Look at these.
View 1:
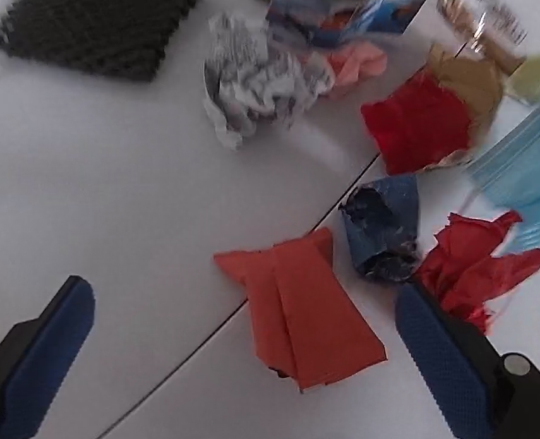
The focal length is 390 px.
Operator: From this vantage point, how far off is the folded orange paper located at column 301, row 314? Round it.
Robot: Roughly 0.15 m from the viewpoint.
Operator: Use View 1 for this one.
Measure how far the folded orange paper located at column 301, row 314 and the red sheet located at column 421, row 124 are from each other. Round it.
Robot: My estimate is 0.11 m.
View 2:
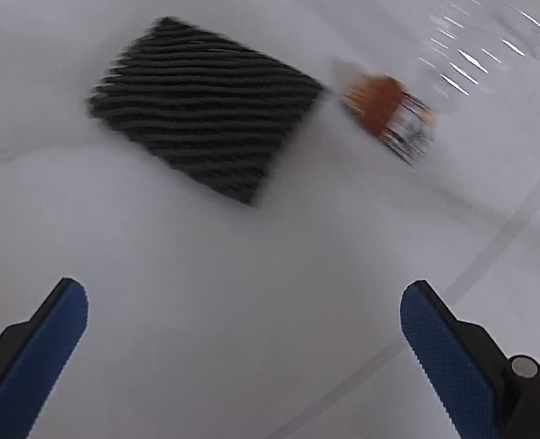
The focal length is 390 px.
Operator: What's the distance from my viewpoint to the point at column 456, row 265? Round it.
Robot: I'd estimate 0.24 m.
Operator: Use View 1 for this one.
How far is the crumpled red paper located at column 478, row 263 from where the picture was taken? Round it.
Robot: That's 0.15 m.
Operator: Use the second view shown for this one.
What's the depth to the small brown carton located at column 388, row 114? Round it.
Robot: I'd say 0.25 m.
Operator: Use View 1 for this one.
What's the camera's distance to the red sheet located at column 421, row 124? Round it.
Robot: Its depth is about 0.18 m.
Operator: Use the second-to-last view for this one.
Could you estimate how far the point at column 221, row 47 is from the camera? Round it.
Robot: 0.16 m from the camera.
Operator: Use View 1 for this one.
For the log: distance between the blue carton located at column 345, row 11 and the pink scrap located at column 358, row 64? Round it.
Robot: It comes to 0.03 m.
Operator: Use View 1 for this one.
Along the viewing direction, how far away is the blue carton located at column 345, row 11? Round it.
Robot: It's about 0.19 m away.
